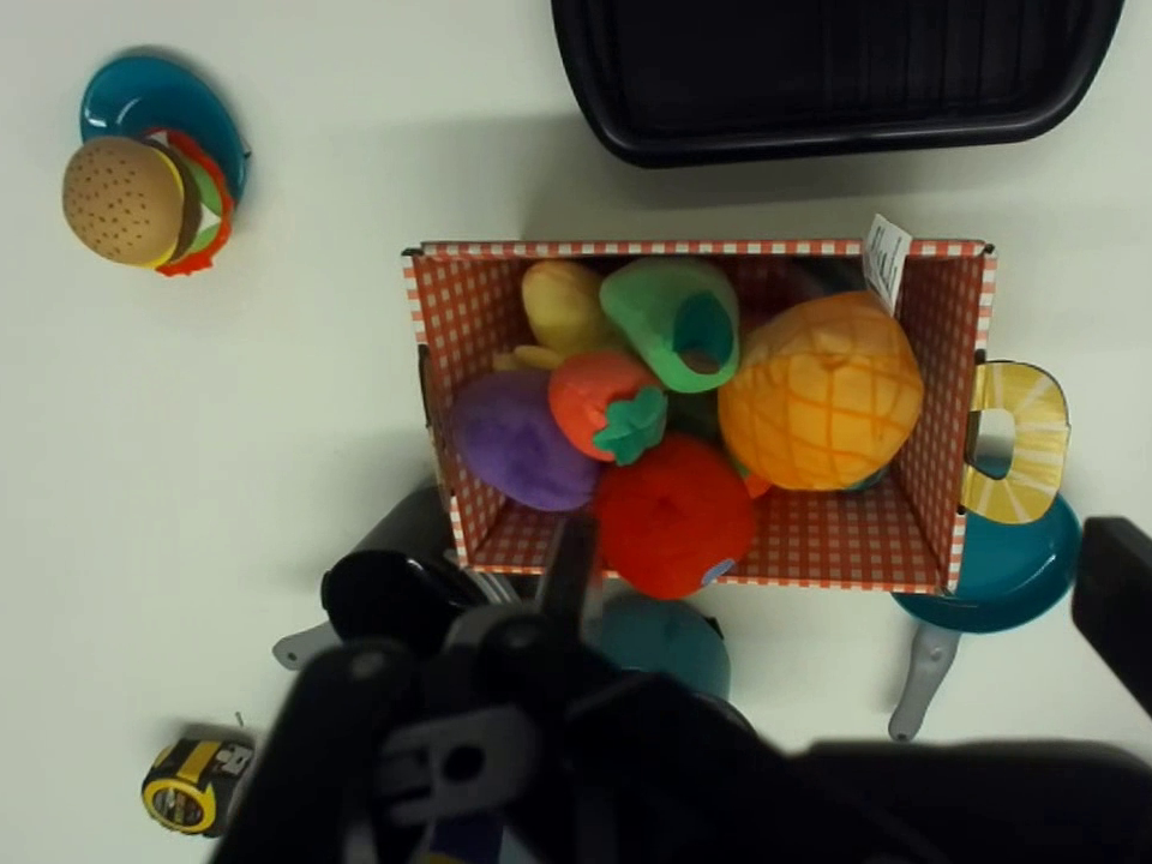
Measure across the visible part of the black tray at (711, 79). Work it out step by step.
Physical size: about 24.5 cm
Edges: (571, 83), (1089, 83)
Size in pixels = 1089 - 571 = 518 px
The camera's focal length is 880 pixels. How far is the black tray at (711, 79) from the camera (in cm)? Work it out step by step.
Depth = focal length * physical size / size in pixels = 880 * 24.5 / 518 = 41.6 cm
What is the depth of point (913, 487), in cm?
47.8
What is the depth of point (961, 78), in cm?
42.7
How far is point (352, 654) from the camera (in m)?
0.107
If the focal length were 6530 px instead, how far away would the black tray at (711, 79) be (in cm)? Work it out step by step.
Depth = focal length * physical size / size in pixels = 6530 * 24.5 / 518 = 308.9 cm
